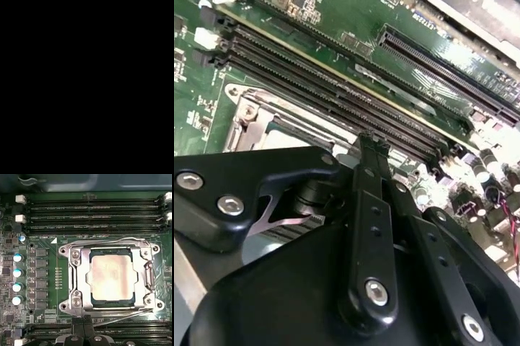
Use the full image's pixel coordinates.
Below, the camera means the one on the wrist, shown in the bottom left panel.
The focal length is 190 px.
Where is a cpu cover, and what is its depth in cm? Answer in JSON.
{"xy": [76, 278], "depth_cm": 18.5}
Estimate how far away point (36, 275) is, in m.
0.184
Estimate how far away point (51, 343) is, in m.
0.105
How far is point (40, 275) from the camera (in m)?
0.183
